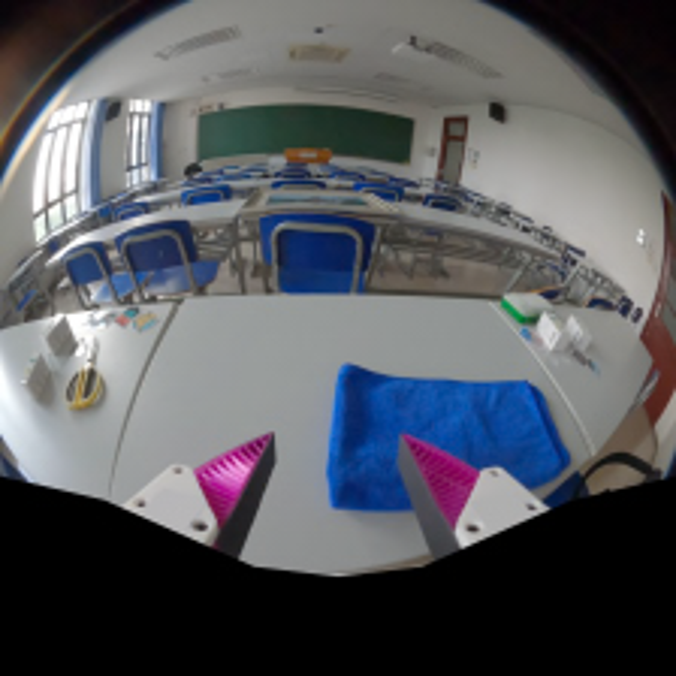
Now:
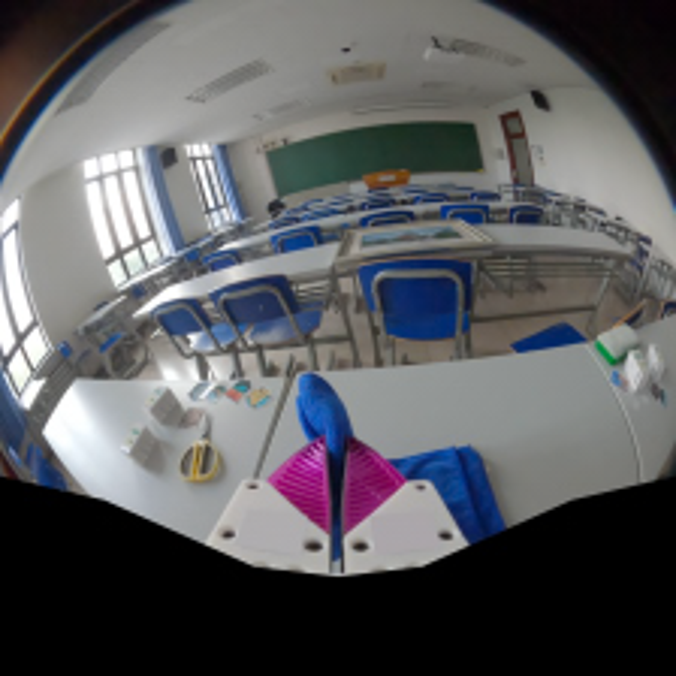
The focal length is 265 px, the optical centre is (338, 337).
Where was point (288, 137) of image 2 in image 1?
[225, 103]
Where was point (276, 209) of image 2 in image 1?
[192, 172]
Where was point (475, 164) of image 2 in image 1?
[401, 156]
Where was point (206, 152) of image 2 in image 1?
[146, 109]
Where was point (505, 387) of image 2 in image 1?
[400, 321]
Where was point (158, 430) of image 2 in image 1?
[52, 361]
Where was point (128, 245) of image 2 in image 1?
[54, 200]
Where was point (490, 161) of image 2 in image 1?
[418, 156]
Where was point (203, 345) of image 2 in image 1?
[103, 297]
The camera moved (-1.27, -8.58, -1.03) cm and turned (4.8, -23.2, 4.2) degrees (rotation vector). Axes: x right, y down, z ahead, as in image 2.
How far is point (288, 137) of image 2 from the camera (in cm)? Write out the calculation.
Match in image 1: (225, 103)
Lens distortion: too large to triangulate
Depth by eye ≈ 507.8 cm
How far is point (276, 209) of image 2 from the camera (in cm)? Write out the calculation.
Match in image 1: (192, 172)
Lens distortion: too large to triangulate
Depth by eye ≈ 544.8 cm
